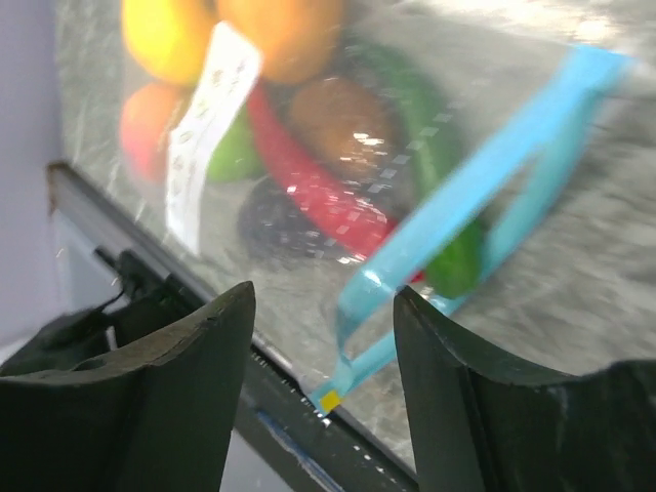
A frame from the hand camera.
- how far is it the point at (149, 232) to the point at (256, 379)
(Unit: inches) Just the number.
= 8.0
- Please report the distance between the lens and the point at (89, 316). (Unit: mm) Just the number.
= 366
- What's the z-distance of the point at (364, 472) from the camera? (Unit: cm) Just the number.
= 33.7
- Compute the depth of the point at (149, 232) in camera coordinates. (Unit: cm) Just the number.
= 44.8
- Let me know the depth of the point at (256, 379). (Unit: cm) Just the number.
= 39.2
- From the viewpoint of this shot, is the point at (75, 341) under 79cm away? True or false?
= true
